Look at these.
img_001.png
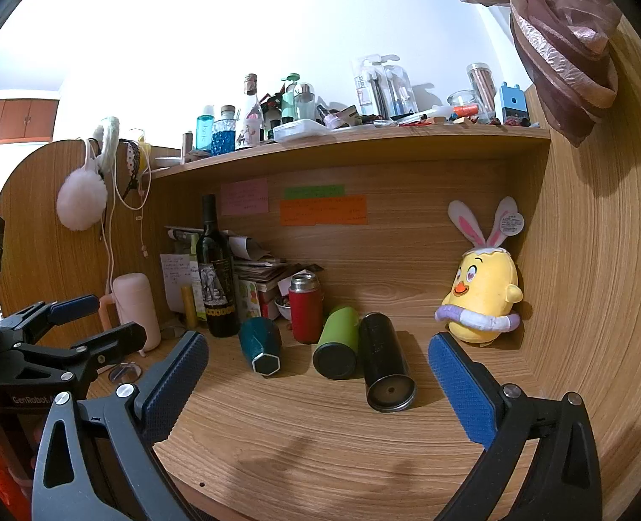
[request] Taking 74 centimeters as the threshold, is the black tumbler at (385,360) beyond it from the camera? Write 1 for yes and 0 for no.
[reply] 0
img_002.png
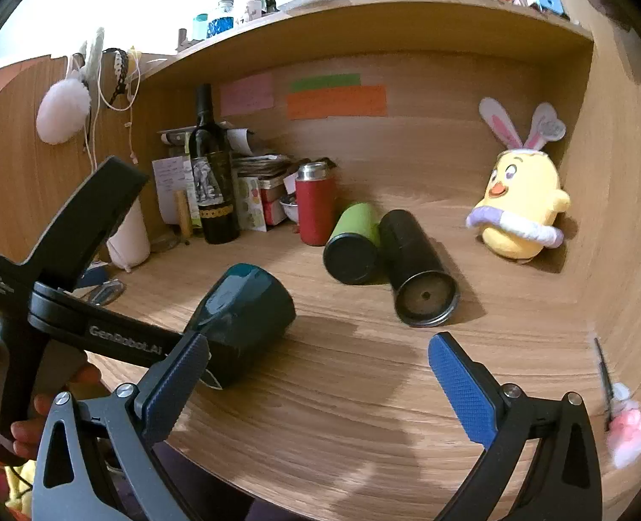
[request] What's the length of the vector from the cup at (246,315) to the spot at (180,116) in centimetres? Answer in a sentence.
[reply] The distance is about 57.7 centimeters.
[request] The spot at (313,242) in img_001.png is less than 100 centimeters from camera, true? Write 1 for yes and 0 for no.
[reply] 1
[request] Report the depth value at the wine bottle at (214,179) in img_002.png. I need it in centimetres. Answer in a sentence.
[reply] That's 40.7 centimeters.
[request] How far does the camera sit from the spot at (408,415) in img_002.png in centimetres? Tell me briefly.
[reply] Looks like 15.4 centimeters.
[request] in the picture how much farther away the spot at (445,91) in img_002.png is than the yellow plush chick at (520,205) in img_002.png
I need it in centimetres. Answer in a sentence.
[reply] That's about 8.9 centimeters.
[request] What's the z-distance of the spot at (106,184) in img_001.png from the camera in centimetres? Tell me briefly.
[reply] Looks like 38.4 centimeters.
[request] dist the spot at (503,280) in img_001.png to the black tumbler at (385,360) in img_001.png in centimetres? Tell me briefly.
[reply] Looks like 24.6 centimeters.
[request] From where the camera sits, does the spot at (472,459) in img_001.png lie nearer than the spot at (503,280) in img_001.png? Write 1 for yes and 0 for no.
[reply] 1
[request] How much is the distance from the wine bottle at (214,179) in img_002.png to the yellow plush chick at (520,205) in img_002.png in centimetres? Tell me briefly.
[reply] About 47.7 centimeters.
